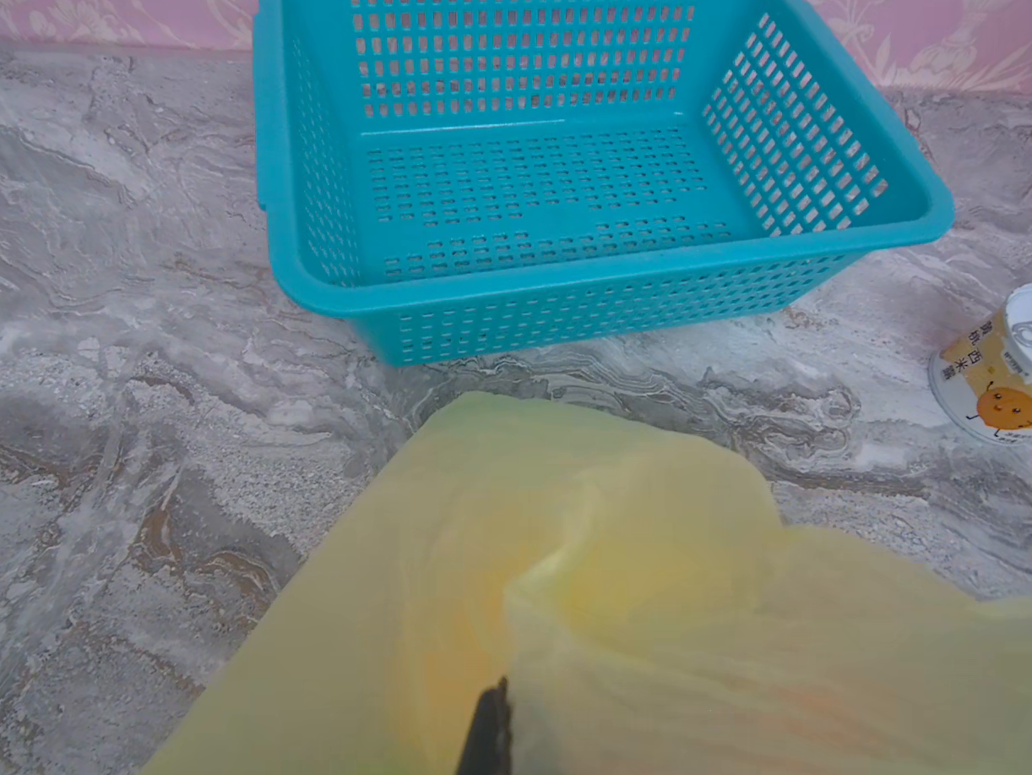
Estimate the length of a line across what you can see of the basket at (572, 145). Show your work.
Real size ≈ 35.6 cm
Edge pixels: (258, 161), (912, 141)
Size in pixels = √((912 - 258)² + (161 - 141)²) = 654 px
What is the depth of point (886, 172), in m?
0.330
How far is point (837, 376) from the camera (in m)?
0.376
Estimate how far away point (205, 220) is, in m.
0.382
